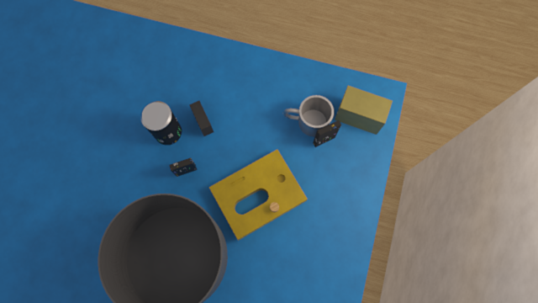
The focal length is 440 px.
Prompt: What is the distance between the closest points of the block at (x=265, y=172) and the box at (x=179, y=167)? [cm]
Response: 5.6

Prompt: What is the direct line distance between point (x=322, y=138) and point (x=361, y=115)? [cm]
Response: 10.0

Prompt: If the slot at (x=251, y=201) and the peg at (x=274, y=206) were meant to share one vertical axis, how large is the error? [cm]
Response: 5.3

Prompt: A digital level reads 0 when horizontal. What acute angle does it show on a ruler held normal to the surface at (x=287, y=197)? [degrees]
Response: 90

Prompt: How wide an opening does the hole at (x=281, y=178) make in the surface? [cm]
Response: 1.9

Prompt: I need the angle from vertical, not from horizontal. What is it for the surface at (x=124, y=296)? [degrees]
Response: 2

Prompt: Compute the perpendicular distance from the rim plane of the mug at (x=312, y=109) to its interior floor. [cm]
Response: 7.2

